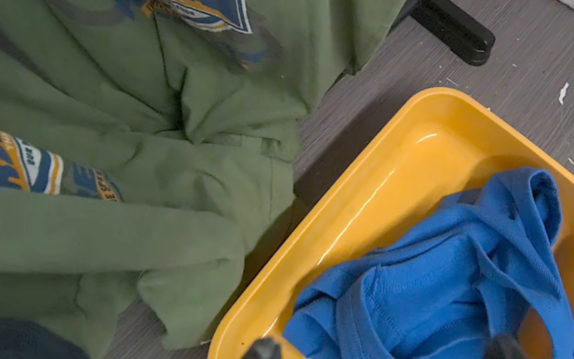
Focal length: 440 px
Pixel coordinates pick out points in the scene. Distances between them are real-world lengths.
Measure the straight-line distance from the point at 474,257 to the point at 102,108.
The 3D distance between the point at 474,257 and the point at 102,108 comes to 370 mm.
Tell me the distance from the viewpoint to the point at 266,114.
The point at 266,114 is at a depth of 448 mm.
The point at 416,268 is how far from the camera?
The depth at the point at 416,268 is 412 mm.
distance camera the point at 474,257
The range from the camera to the point at 474,257 is 408 mm.
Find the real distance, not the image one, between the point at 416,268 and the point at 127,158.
From the point at 416,268 to the point at 127,158 it is 278 mm.
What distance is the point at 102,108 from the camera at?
The depth at the point at 102,108 is 447 mm.
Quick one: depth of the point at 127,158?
The point at 127,158 appears at a camera distance of 436 mm.
